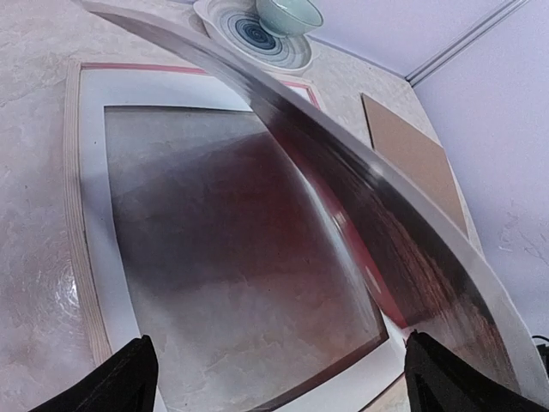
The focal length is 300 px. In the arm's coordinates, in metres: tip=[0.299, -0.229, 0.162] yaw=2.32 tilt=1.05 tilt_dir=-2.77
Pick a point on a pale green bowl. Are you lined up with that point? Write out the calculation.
Pale green bowl: at (283, 17)
Spot straight below the gripper: (175, 350)
Offset right in the image ≈ 0.074 m
Offset up in the image ≈ 0.428 m
Image right, in the arm's axes = (cos(yaw), sin(yaw)) = (cos(2.32), sin(2.32)) = (-0.681, 0.732)
Image up, in the arm's axes = (-sin(yaw), cos(yaw)) = (-0.732, -0.681)
Move = offset right × image right + offset up × image up = 0.074 × (-0.681, 0.732) + 0.428 × (-0.732, -0.681) = (-0.364, -0.237) m
New position = tip + move = (0.299, -0.229) + (-0.364, -0.237) = (-0.065, -0.466) m
Distance to move = √((-0.364)² + (-0.237)²) = 0.434 m
Lined up (within 0.02 m)? 0.434 ≥ 0.02, so no
